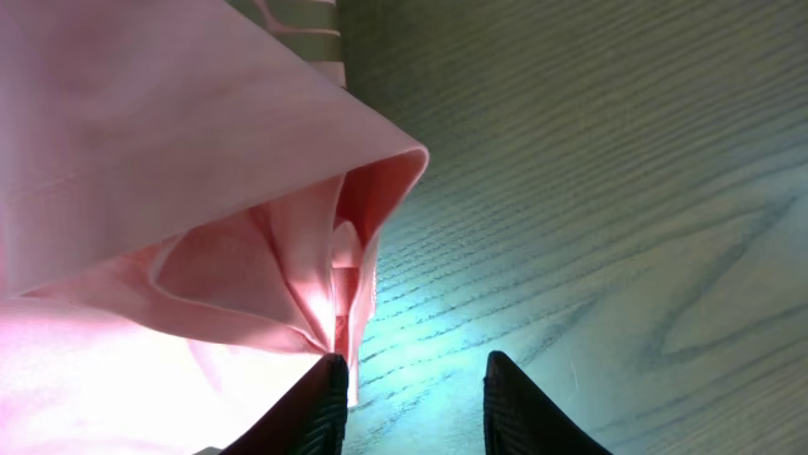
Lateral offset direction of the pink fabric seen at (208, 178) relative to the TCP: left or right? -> Left, judging by the image.
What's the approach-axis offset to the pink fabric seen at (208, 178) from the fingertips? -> That'd be 0.035 metres.
